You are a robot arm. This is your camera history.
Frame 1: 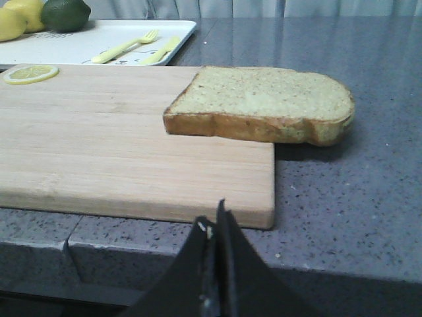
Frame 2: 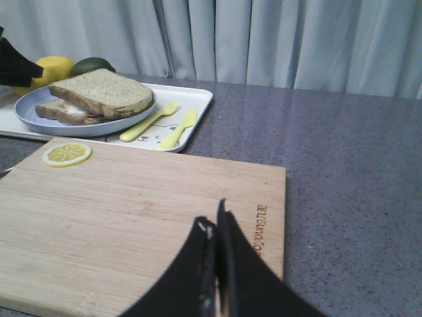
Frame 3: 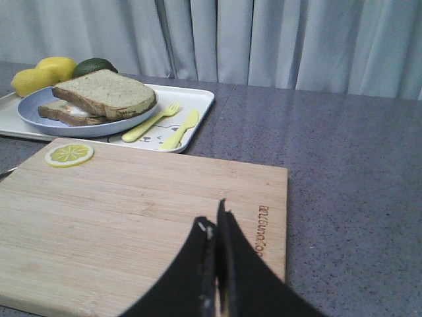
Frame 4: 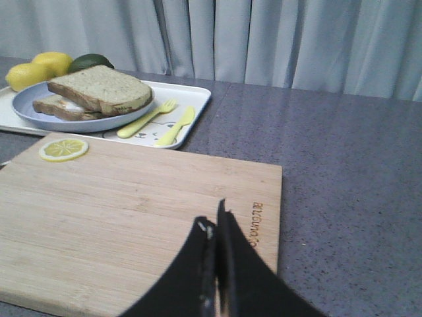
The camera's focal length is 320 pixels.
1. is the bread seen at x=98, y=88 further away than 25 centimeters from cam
yep
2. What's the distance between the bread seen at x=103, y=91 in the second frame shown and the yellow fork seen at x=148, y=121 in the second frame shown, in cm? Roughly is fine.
8 centimeters
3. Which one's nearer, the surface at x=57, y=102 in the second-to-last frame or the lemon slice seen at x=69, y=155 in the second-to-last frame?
the lemon slice seen at x=69, y=155 in the second-to-last frame
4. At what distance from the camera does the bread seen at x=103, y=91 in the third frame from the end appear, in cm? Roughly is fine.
51 centimeters
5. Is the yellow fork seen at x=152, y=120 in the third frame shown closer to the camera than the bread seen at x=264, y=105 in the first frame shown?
nope
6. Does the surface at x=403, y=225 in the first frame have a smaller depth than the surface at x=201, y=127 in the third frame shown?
yep
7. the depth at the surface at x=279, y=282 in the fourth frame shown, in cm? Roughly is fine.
7 centimeters
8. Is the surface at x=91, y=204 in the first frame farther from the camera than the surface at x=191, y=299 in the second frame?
yep
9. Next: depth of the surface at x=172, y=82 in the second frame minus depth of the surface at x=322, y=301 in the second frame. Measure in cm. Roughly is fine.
48 centimeters
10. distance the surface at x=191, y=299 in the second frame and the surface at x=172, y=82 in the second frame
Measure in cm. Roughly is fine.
72 centimeters
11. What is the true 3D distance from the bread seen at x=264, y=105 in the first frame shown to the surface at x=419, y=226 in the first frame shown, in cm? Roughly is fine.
13 centimeters
